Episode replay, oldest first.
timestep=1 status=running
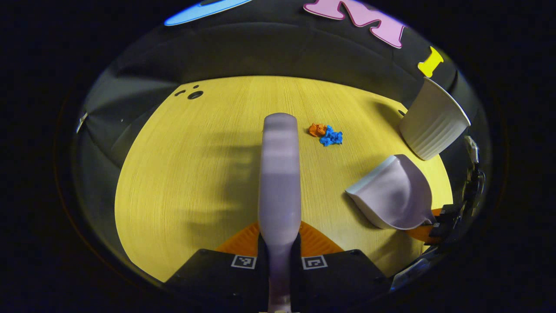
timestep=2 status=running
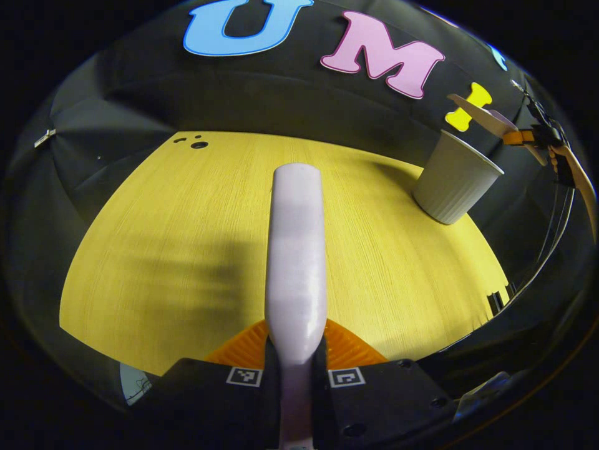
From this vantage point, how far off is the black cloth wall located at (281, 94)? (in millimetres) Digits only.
444
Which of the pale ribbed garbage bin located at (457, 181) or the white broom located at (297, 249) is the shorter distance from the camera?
white broom
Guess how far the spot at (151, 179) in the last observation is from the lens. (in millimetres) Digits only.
353
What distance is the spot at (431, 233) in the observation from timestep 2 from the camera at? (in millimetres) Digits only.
400
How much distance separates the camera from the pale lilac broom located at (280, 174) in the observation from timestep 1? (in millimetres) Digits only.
115
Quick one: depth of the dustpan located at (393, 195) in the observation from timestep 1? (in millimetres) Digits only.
198
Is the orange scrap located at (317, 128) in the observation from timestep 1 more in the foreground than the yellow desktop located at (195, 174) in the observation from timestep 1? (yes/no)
no
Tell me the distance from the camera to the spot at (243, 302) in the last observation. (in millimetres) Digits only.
228
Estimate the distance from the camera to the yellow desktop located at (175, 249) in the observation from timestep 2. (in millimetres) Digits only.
256
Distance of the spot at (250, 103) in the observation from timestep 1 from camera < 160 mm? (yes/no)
no
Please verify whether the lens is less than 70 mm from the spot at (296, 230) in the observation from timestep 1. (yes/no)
no
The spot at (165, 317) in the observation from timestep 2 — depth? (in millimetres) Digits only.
184
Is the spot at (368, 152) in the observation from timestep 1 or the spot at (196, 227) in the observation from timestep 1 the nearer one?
spot at (196, 227) in the observation from timestep 1
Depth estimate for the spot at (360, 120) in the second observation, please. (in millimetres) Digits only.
532
